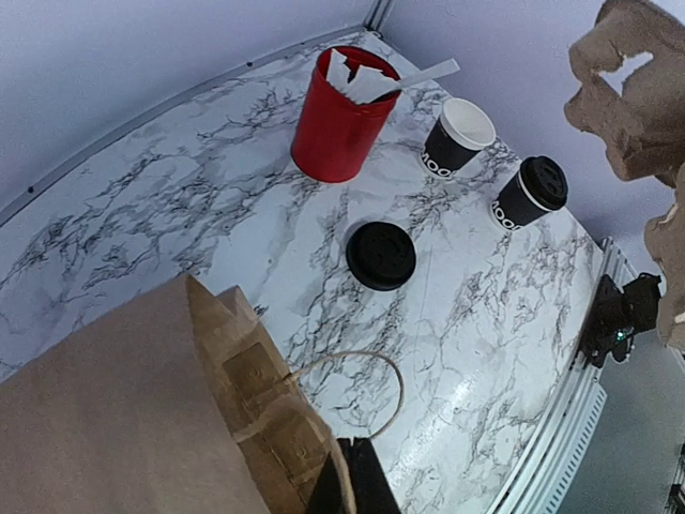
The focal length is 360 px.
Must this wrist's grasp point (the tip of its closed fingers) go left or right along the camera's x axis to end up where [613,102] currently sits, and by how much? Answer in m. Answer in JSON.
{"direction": "right", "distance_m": 0.125}

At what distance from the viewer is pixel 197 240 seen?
400 mm

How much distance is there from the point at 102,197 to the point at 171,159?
107 mm

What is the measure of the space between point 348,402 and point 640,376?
0.617 metres

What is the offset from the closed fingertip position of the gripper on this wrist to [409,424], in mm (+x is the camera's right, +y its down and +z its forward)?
(69, 134, 296)

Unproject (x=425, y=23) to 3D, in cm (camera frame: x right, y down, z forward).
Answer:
(16.5, -52.0, 65.2)

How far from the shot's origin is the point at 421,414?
0.397 m

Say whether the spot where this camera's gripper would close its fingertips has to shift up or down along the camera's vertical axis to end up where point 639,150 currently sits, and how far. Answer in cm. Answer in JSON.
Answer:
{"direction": "up", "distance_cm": 11.0}

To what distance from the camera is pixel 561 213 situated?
62.5cm

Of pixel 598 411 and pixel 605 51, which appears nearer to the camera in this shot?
pixel 605 51

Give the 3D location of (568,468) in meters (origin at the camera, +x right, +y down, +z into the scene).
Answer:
(0.337, 0.314, 0.423)

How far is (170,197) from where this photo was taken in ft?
1.343

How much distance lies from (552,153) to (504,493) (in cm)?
63.9

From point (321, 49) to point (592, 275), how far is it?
674 millimetres

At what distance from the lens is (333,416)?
371 mm

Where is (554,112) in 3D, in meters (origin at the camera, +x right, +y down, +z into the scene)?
(0.408, -0.299, 0.595)

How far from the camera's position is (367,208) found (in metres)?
0.487

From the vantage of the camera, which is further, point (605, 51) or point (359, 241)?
point (359, 241)

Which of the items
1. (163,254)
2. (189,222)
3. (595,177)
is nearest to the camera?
(163,254)

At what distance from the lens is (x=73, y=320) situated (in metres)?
0.319

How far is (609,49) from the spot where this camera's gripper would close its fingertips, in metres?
0.200

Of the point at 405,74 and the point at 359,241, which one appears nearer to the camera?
the point at 359,241

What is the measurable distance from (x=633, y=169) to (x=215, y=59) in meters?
0.574

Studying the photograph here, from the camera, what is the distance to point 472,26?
1.944 feet

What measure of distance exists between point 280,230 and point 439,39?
0.566 m

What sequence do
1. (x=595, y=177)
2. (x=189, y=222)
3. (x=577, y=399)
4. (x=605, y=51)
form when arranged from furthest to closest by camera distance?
1. (x=595, y=177)
2. (x=577, y=399)
3. (x=189, y=222)
4. (x=605, y=51)

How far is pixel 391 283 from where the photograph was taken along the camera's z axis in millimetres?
432
